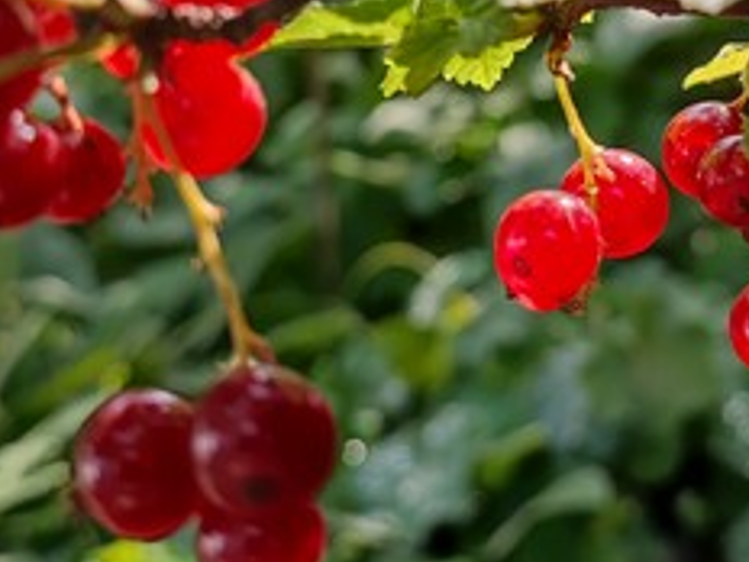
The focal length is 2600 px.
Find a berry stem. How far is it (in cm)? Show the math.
Location: (205, 237)
Edge pixels: (140, 85), (266, 360)
Size in pixels = sqrt((266 - 140)^2 + (360 - 85)^2) = 302 px
Physical size: about 2.5 cm
Distance from the camera = focal length * physical size / size in pixels = 2600 * 2.5 / 302 = 21.5 cm
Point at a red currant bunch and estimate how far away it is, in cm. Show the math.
Location: (217, 476)
Edge pixels: (79, 444), (318, 495)
Size in pixels = sqrt((318 - 79)^2 + (495 - 444)^2) = 244 px
Physical size: about 2.1 cm
Distance from the camera = focal length * physical size / size in pixels = 2600 * 2.1 / 244 = 22.4 cm
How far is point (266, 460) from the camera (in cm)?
21.8
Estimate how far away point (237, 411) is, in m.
0.22
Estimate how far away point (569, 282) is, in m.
0.24
